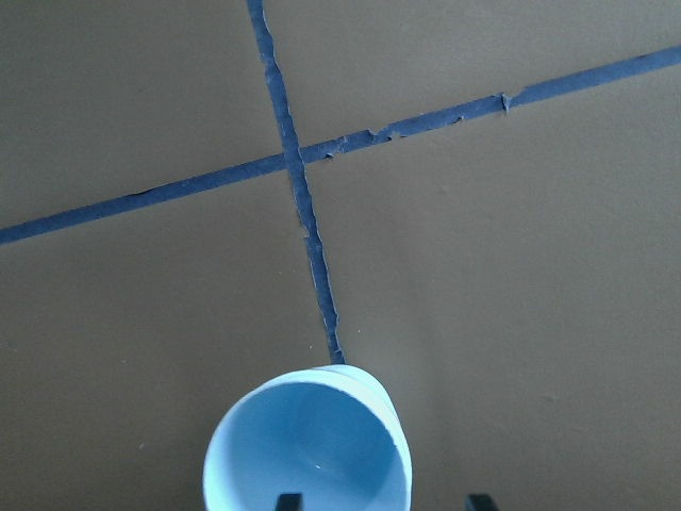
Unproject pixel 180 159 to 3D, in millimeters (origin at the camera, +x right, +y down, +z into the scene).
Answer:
(-98, -57, 298)

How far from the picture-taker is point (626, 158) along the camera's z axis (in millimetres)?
271

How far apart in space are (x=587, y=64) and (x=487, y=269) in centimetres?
12.9

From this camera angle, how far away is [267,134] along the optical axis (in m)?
0.293

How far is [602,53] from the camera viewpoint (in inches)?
10.89

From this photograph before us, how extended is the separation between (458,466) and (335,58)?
0.244 metres

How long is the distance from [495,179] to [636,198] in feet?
0.251

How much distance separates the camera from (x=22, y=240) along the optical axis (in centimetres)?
30.6

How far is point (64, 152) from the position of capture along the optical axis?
306 mm

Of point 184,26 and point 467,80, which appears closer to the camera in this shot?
point 467,80

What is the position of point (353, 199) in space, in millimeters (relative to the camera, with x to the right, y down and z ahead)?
(7, -31, 285)

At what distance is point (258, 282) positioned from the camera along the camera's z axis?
11.34 inches

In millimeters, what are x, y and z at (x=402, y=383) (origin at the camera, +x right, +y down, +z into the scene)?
(34, 73, 276)

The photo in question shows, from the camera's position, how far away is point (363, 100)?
289mm

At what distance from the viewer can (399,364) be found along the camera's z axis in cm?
27.7

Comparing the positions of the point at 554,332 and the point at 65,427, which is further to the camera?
the point at 65,427

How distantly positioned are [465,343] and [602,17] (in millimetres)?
200

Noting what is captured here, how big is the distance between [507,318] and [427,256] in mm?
56

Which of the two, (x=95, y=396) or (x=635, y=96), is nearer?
(x=635, y=96)

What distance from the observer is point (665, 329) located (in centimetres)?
26.3

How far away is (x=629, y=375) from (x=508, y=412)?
0.220ft
